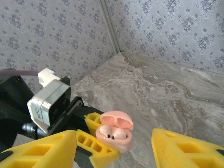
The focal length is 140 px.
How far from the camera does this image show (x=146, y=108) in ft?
1.52

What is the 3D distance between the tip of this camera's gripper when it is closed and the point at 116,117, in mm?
85

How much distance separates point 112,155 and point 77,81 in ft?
2.17

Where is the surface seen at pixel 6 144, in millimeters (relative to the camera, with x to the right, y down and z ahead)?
(-176, 101, 225)

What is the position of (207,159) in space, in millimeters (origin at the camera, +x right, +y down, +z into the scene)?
(41, 33, 58)

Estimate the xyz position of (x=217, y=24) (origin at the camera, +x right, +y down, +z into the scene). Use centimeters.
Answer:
(32.2, -18.2, 41.3)

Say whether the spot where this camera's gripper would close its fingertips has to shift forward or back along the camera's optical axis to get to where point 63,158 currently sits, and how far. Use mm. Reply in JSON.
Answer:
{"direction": "back", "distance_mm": 21}

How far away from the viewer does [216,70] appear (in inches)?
19.49

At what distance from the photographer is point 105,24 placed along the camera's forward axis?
782 millimetres

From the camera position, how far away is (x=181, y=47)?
551 mm

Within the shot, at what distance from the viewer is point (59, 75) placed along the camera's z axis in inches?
27.91

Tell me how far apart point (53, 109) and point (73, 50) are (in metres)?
0.62

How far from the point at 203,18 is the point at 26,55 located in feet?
2.26

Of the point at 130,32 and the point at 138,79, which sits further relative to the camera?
the point at 130,32

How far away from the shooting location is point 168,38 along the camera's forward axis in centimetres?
57.0

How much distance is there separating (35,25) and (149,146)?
24.88 inches

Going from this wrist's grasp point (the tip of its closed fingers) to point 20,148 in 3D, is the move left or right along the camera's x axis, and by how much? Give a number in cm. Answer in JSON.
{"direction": "left", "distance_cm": 4.6}

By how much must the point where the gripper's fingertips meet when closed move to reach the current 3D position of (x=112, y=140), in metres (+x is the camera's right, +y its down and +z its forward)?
(-0.001, 0.033, 0.072)

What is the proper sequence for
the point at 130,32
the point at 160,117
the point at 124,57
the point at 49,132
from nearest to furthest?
1. the point at 49,132
2. the point at 160,117
3. the point at 130,32
4. the point at 124,57

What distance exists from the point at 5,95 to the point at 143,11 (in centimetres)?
58.7

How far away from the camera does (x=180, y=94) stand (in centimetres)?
46.2

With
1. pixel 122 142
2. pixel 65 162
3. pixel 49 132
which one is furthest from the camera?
pixel 49 132

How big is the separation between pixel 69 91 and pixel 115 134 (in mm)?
77

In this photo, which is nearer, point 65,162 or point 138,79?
point 65,162

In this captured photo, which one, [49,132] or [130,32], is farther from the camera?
[130,32]

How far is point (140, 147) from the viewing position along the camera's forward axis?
1.218ft

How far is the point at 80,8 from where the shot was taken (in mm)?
666
